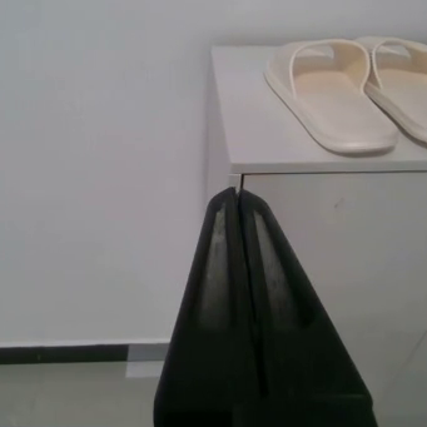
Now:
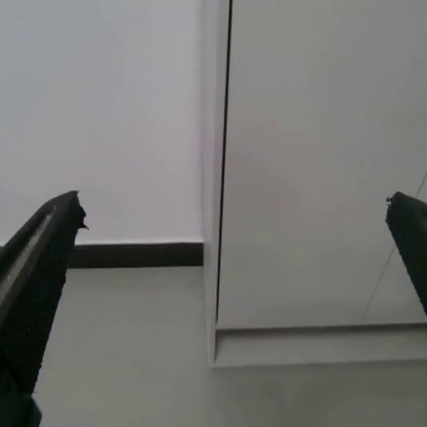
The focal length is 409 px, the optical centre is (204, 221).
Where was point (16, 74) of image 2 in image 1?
[32, 222]
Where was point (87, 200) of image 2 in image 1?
[95, 312]
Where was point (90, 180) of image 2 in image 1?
[99, 298]
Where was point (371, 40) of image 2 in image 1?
[357, 294]
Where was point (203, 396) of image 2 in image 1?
out of view
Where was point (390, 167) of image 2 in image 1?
[372, 358]
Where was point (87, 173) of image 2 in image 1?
[95, 293]
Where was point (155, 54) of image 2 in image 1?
[162, 207]
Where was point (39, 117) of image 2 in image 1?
[52, 253]
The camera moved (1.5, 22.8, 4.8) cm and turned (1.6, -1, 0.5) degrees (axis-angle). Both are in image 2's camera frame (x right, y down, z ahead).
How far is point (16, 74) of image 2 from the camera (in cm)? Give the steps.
Same point in image 1: (32, 222)
Lens distortion: small
With the camera's turn undone = (32, 222) rotated by (-1.6, 1, -0.5) degrees = (40, 235)
Shift in y = 235 - 74 = 161 px
Pixels from centre = 235 - 221 = 14 px
Depth = (focal length · move down - pixels from centre · move ahead) / shift = (409 · 22.8 - 14 · 4.8) / 161 = (9325.2 - 67.2) / 161 = 9258 / 161 = 57.5 cm
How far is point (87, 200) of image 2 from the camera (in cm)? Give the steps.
Same point in image 1: (95, 312)
Lens distortion: small
With the camera's turn undone = (95, 312) rotated by (-1.6, 1, -0.5) degrees = (103, 325)
Shift in y = 325 - 200 = 125 px
Pixels from centre = 325 - 221 = 104 px
Depth = (focal length · move down - pixels from centre · move ahead) / shift = (409 · 22.8 - 104 · 4.8) / 125 = (9325.2 - 499.2) / 125 = 8826 / 125 = 70.6 cm
